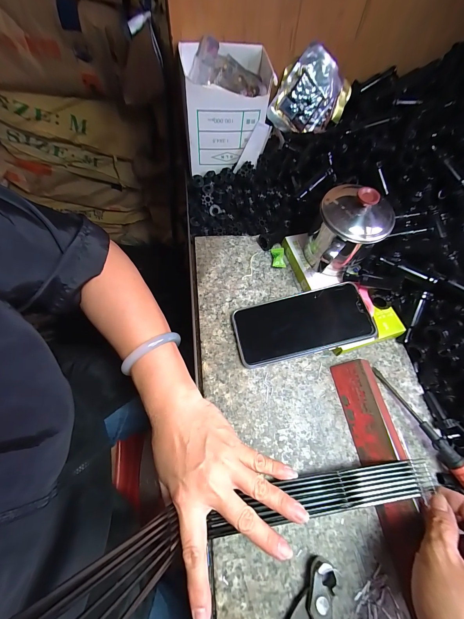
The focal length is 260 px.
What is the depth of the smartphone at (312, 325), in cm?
30.9
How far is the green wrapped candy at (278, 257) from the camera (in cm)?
36.9
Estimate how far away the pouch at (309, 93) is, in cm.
40.3
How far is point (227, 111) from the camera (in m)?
0.345
